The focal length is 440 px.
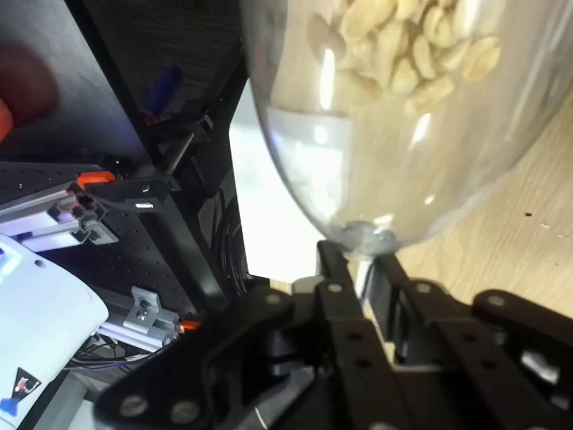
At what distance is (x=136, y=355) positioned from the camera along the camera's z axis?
23.79 inches

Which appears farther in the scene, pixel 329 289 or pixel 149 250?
pixel 149 250

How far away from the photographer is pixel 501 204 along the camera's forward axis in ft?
1.14

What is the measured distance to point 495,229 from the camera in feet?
1.20

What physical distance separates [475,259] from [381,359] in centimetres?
33.9

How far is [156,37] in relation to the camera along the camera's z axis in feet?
4.12

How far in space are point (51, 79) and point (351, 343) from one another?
1.153ft

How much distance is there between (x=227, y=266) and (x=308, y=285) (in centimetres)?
44.7

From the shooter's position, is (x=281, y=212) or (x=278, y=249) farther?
(x=278, y=249)

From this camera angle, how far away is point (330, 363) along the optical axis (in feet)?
0.30

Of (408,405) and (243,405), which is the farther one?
(243,405)

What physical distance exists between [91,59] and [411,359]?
30.6cm

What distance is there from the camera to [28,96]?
1.217ft

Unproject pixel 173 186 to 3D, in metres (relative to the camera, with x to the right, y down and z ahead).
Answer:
(-0.095, -0.024, 0.365)

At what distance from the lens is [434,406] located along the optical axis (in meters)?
0.09

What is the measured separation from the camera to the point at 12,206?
45.2 cm

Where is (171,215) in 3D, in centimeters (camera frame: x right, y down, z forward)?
(-11.4, 0.1, 43.0)

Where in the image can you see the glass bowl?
[433, 150]
